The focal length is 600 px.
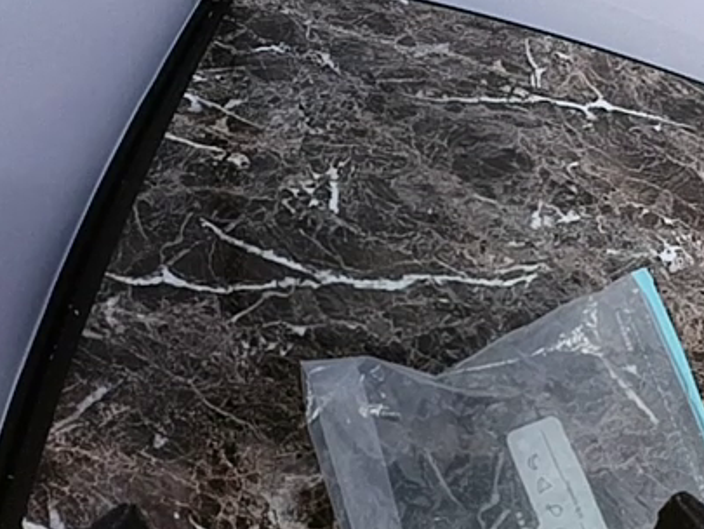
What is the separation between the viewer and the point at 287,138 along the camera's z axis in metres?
0.430

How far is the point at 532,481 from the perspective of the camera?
324 mm

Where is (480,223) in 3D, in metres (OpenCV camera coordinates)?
(0.091, -0.028, 0.413)

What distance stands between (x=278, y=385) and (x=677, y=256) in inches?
12.50

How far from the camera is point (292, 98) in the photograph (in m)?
0.450

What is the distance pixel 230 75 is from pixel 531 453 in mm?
355

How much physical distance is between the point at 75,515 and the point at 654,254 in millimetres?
432

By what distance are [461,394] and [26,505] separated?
10.26 inches

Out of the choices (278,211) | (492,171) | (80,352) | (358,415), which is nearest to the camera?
(358,415)

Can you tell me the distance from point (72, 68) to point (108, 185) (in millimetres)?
92

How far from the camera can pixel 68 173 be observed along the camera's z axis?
37.2 cm

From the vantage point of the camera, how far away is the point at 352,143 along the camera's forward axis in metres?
0.435

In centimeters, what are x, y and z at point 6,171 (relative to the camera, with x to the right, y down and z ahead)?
(-19.5, -4.9, 29.4)

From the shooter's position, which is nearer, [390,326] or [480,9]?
[390,326]

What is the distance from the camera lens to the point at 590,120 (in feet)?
1.589

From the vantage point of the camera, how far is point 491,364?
13.84 inches

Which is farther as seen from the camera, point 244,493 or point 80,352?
point 80,352

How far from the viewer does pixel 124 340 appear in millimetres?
337

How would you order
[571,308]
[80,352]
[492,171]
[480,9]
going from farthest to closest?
[480,9], [492,171], [571,308], [80,352]

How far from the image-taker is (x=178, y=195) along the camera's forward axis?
15.45 inches

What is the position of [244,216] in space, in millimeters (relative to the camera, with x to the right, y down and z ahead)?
(-72, -31, 391)

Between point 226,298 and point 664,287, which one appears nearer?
point 226,298

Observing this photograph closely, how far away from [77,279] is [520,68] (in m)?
0.409
